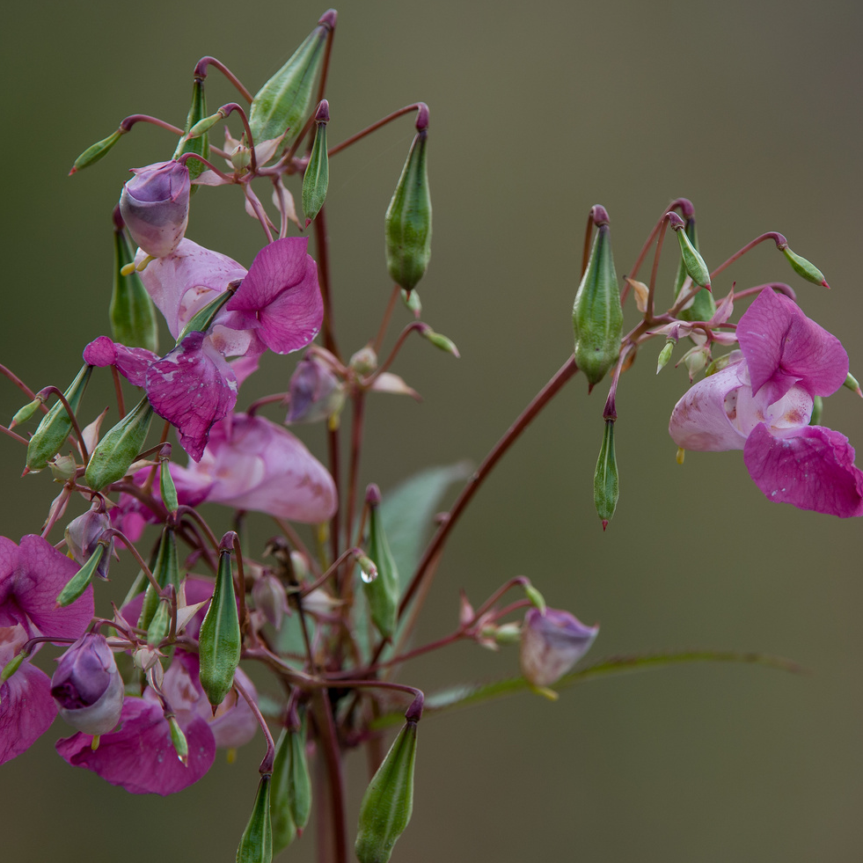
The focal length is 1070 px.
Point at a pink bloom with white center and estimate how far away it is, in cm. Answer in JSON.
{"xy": [779, 412], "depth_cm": 14.9}
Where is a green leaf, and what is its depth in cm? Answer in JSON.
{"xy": [585, 675], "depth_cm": 17.7}
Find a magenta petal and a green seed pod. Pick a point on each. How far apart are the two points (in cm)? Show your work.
Magenta petal: at (143, 750), depth ≈ 14.4 cm
Green seed pod: at (409, 215), depth ≈ 15.4 cm
Difference across the image ≈ 8.1 cm
Depth difference = 15.4 − 14.4 = 1.0 cm
Total distance = √(difference across the image² + depth difference²) = √(8.1² + 1.0²) = 8.2 cm
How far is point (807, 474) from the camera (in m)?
0.141
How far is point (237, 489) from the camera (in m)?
0.168
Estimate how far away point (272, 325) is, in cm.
14.1
